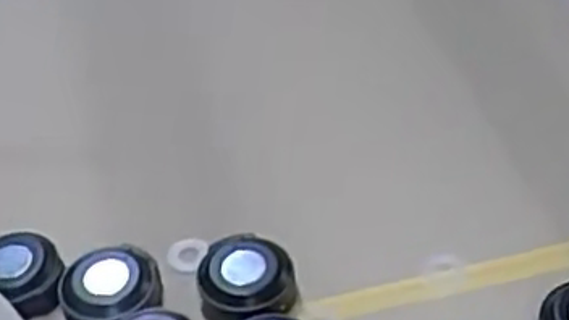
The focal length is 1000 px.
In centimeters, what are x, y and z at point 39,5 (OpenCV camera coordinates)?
(-14.0, -8.8, 57.2)

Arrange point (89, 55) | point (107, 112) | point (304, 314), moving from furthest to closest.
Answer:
point (107, 112) > point (89, 55) > point (304, 314)

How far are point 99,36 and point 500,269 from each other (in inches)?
14.10

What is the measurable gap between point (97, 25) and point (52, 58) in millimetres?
65

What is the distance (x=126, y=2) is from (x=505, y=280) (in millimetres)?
331

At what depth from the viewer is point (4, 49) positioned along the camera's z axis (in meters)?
0.659

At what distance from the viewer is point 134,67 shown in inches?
25.17

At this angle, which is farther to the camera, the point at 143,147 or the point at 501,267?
the point at 143,147

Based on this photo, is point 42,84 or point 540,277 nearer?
point 540,277

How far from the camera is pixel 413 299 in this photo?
0.998ft

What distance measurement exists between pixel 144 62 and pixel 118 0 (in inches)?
2.85

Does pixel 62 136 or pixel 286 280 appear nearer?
pixel 286 280

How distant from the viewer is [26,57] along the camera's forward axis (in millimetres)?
641

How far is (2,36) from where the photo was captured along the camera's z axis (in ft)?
2.117

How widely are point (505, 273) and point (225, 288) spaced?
0.278 ft

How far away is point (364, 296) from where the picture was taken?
306 mm

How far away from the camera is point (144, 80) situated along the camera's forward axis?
65.2cm

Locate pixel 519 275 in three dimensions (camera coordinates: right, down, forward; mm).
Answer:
(71, 35, 306)

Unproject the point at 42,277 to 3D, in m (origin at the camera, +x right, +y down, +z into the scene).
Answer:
(-0.074, 0.036, 0.304)

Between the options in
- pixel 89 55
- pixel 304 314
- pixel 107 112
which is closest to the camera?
pixel 304 314

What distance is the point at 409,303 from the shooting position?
30.4 cm

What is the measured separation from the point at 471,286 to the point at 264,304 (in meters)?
0.063

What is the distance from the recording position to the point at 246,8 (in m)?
0.590
